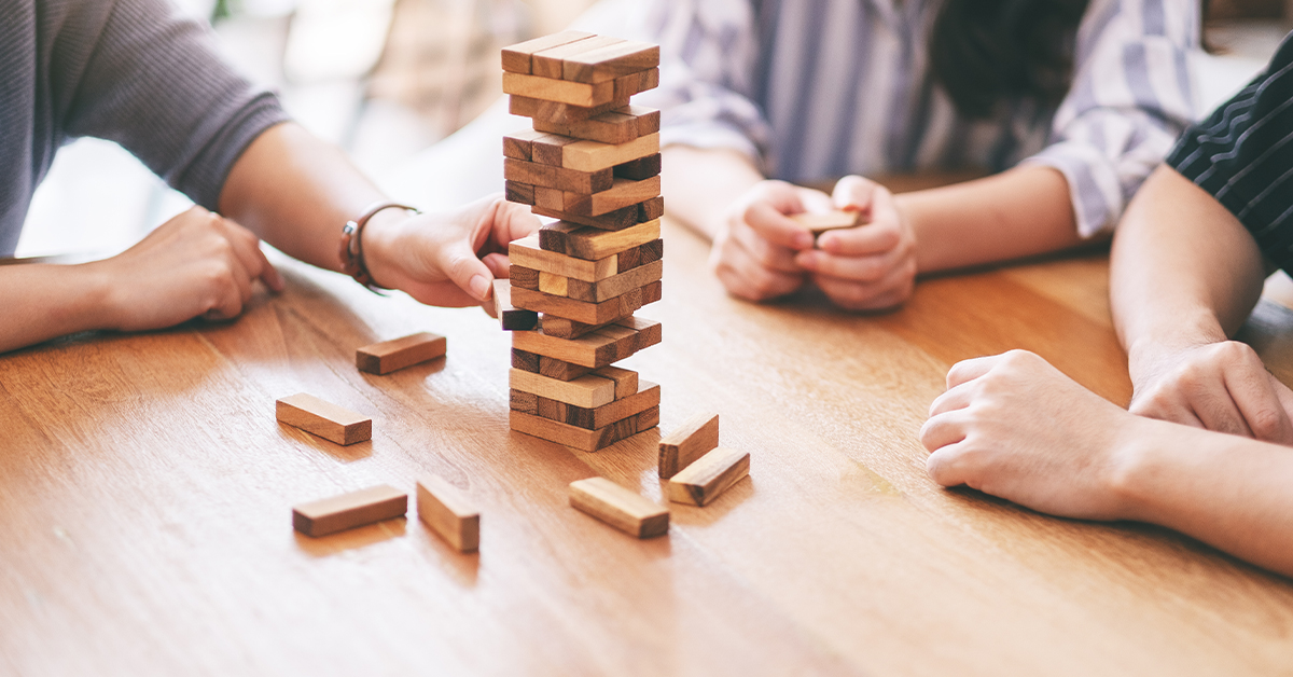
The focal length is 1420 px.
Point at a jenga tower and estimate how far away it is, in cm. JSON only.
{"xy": [588, 237], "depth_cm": 83.2}
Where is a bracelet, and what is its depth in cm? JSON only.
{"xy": [357, 244], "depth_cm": 107.1}
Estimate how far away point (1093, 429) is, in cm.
81.5
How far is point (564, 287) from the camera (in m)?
0.850
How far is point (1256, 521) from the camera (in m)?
0.756
